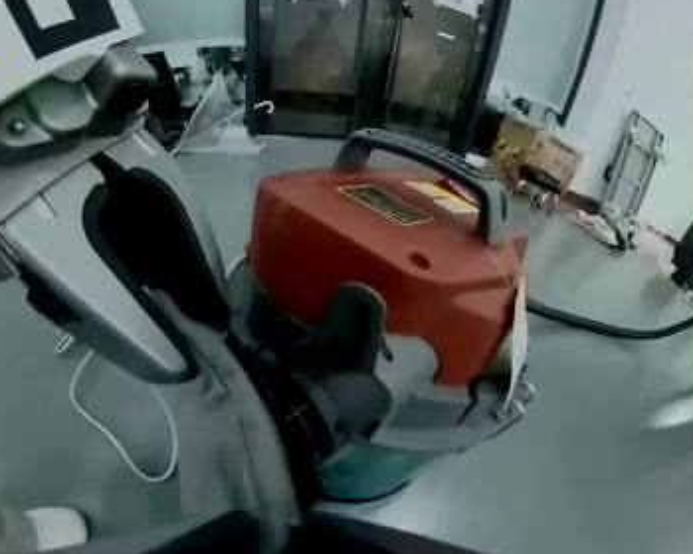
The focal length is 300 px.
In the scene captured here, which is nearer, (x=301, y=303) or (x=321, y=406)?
(x=321, y=406)

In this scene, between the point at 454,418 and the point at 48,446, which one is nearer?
the point at 454,418

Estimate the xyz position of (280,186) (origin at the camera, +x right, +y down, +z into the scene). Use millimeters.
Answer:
(-42, -61, 202)

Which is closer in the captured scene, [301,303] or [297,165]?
[301,303]

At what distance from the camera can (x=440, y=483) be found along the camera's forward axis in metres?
0.465

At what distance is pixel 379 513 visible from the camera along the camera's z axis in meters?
0.396

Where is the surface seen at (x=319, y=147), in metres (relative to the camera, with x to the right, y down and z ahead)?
(-0.157, -0.891, 2.086)

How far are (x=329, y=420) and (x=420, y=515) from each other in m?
0.454

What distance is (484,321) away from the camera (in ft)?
0.574

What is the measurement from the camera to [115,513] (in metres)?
0.284

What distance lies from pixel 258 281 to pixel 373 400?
0.373ft

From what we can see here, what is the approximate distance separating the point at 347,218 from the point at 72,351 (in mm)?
730

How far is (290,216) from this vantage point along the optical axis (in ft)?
0.588

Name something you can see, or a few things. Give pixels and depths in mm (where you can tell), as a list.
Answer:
- black hose (612,329)
- vacuum cleaner (404,270): 150 mm

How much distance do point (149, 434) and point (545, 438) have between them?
875 mm

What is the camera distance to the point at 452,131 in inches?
99.33

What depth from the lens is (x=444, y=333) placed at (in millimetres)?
170

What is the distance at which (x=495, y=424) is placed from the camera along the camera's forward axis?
0.221 meters
